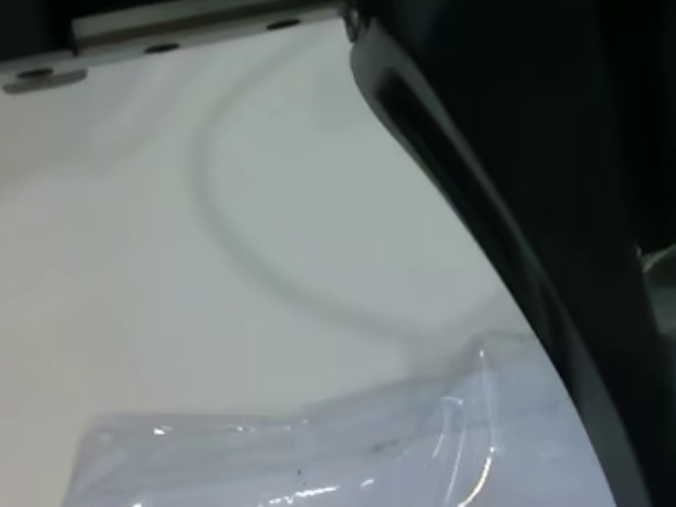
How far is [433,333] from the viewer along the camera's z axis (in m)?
0.259

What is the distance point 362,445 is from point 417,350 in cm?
2.2

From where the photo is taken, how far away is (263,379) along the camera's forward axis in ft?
0.901

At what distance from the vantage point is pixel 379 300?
0.885 feet

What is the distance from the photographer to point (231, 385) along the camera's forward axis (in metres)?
0.278

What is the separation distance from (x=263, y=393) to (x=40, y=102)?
0.123 m

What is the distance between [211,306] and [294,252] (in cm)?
2.3

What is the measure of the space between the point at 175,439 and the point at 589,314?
0.154m

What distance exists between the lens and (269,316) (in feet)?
0.925

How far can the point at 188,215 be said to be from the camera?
30.7 cm

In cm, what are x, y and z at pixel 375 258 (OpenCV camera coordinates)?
(0.8, 0.1, 27.5)

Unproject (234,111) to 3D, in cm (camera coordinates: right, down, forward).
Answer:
(-2.6, -3.6, 31.8)

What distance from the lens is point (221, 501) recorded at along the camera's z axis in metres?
0.268

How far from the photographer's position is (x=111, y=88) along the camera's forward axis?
13.43 inches

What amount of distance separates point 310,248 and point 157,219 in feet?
0.152

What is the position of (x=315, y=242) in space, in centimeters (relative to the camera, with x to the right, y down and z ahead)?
(-0.5, -0.3, 28.6)

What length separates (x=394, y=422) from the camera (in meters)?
0.258

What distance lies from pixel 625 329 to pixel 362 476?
0.123 meters
